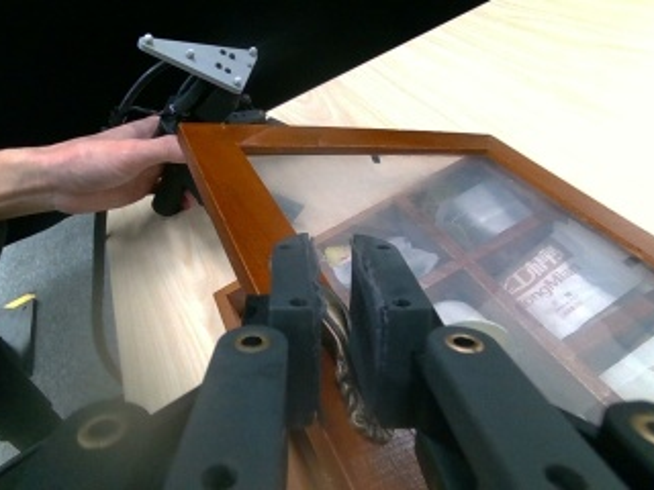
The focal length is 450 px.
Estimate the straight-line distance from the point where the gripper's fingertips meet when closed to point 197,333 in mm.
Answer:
232

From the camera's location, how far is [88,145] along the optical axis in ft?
1.032

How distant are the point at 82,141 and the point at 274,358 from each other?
321 millimetres

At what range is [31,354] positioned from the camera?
52.17 inches

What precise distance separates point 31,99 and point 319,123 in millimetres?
520

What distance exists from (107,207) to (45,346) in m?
1.259

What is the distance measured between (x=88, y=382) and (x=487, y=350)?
1.385 metres

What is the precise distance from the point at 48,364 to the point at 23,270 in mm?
542

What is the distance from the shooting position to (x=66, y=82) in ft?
2.241

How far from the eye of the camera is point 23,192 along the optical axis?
1.055 feet

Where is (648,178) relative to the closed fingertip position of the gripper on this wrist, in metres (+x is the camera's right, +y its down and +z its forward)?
(0.213, -0.050, 0.198)

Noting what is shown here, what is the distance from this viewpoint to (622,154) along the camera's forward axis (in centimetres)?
33.0

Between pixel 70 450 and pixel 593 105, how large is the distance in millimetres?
423

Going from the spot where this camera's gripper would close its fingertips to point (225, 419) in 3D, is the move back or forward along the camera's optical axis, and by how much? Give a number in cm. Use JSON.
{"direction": "back", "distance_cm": 5.7}

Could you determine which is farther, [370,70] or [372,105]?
[370,70]

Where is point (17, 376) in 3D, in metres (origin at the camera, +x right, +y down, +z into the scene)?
(-0.324, 0.138, 0.437)

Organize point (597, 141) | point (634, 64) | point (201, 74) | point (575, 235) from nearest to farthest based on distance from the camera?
point (575, 235) → point (201, 74) → point (597, 141) → point (634, 64)

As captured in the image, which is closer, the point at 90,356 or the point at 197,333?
the point at 197,333

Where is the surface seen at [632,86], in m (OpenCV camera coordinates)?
(0.242, -0.126, 0.372)

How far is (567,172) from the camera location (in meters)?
0.331

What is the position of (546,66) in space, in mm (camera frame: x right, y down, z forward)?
(199, -163, 419)

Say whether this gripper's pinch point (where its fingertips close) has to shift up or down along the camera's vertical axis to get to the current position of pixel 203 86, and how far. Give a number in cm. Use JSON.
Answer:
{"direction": "up", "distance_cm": 12.0}

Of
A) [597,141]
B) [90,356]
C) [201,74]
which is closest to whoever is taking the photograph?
[201,74]

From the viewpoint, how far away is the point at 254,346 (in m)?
0.072

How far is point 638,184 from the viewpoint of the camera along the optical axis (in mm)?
309

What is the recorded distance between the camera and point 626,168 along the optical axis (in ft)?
1.052

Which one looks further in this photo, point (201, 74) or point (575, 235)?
point (201, 74)
